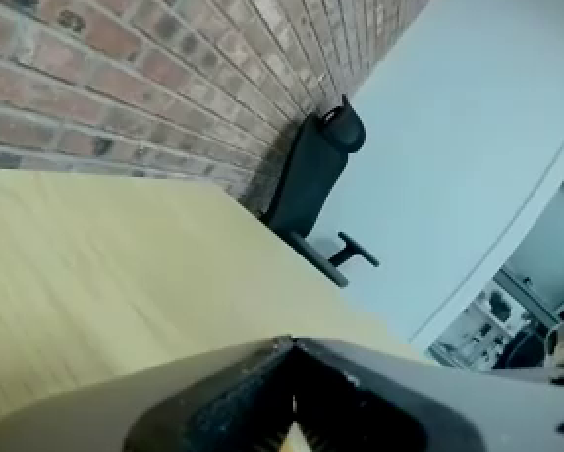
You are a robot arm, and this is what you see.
How much distance separates the camera from the spot at pixel 201,305? Use a full sentence. The estimated depth of the spot at pixel 201,305 from the camera is 25.0 centimetres.
I need to know which of the spot at pixel 525,289 and the spot at pixel 484,217 is farther from the camera. Use a full sentence. Of the spot at pixel 525,289 and the spot at pixel 484,217, the one sitting further away is the spot at pixel 525,289.
When you look at this photo, can you tell me which of the two, the spot at pixel 344,368 or the spot at pixel 541,177, is positioned farther away from the camera that took it? Use a full sentence. Between the spot at pixel 344,368 and the spot at pixel 541,177, the greater distance from the camera belongs to the spot at pixel 541,177.
